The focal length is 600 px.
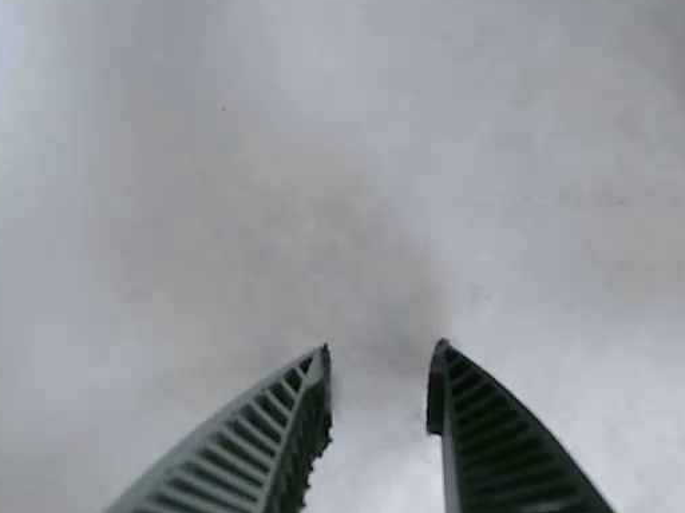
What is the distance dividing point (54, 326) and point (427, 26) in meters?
0.110

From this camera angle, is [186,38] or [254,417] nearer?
[254,417]

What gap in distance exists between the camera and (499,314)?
5.17 inches

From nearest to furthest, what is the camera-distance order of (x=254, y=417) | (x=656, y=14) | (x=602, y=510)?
1. (x=602, y=510)
2. (x=254, y=417)
3. (x=656, y=14)

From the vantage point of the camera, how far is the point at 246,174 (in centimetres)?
13.9

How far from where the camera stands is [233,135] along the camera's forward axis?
0.455 feet

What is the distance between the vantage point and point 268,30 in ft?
0.449

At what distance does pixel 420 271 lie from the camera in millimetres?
134

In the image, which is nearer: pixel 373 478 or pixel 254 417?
pixel 254 417

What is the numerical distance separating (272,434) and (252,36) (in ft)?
0.287

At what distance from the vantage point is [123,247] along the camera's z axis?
0.470 ft

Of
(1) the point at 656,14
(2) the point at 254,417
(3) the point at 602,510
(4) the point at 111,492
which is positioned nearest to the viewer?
(3) the point at 602,510

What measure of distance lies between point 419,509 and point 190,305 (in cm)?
7.0

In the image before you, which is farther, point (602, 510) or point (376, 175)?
point (376, 175)

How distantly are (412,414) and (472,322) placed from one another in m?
0.025

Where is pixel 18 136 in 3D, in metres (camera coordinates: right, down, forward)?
(-0.076, -0.028, 0.146)

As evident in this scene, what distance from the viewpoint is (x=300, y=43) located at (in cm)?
13.6

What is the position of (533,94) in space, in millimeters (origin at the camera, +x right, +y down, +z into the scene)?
(41, -35, 129)

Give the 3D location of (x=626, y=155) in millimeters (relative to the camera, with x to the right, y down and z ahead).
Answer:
(60, -21, 126)

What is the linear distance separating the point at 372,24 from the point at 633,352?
91 mm

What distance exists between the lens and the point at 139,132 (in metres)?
0.142

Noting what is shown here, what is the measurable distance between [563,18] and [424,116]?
0.035m

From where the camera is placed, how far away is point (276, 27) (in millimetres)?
136
